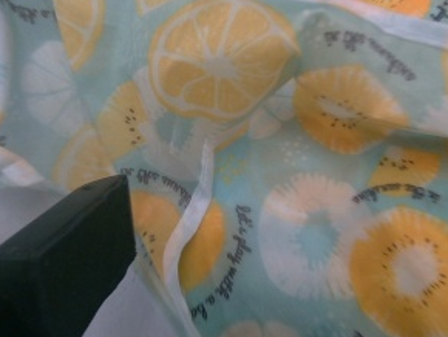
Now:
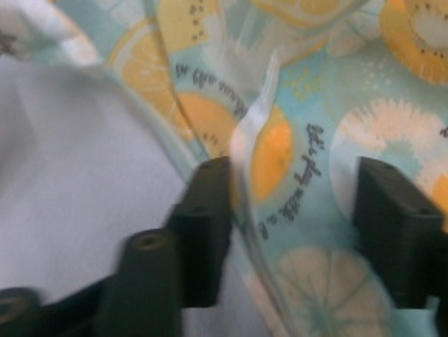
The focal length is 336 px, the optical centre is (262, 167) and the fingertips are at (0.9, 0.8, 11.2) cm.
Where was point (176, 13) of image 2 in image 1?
[114, 124]
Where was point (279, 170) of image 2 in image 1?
[215, 252]
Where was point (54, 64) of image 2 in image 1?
out of view
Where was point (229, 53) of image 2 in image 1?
[165, 153]
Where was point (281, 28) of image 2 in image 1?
[207, 124]
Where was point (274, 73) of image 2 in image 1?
[209, 159]
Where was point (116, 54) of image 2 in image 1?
[60, 164]
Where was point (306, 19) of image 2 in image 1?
[226, 116]
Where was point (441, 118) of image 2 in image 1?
[352, 185]
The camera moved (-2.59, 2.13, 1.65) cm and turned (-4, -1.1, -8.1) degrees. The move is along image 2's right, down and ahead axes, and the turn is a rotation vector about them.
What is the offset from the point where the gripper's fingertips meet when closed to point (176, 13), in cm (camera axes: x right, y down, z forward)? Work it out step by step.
In image 1: (114, 124)
Lens distortion: small
With the camera's turn undone = (114, 124) rotated by (4, 1.1, 8.1) degrees = (129, 80)
Shift in y = 80 - 13 = 67 px
Pixels from centre = 80 - 167 = -87 px
Depth = (focal length * move down - pixels from centre * move ahead) / shift = (336 * 2.13 - (-87) * 1.65) / 67 = (715.68 - (-143.55)) / 67 = 859.23 / 67 = 12.8 cm
Right of the camera = (x - centre x) * depth / focal length = (176 - 262) * 12.8 / 336 = -3.3 cm
Down from the camera = (y - centre y) * depth / focal length = (13 - 167) * 12.8 / 336 = -5.9 cm
From the fingertips = (right, down, depth) - fingertips = (-3.3, -5.9, 12.8) - (0.9, 0.8, 11.2) = (-4.2, -6.7, 1.6) cm
Would the fingertips close on that exact spot? no
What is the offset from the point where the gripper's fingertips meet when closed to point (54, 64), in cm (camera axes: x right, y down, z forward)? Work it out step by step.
In image 1: out of view, so can't triangulate
Depth by eye: about 11.7 cm
Right of the camera = (x - centre x) * depth / focal length = (54 - 262) * 11.7 / 336 = -7.2 cm
Down from the camera = (y - centre y) * depth / focal length = (64 - 167) * 11.7 / 336 = -3.6 cm
From the fingertips = (right, down, depth) - fingertips = (-7.2, -3.6, 11.7) - (0.9, 0.8, 11.2) = (-8.1, -4.4, 0.5) cm
Would the fingertips close on that exact spot? no
